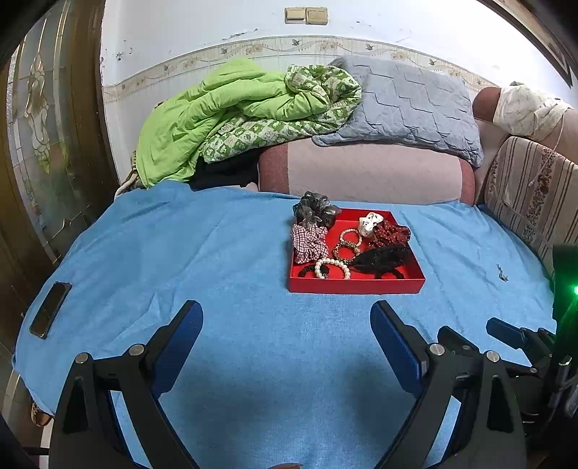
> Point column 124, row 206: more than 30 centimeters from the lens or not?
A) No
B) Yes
B
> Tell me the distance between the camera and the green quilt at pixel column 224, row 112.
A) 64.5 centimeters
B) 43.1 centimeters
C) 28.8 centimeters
A
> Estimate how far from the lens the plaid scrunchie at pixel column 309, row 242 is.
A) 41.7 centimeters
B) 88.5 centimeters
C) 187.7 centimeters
A
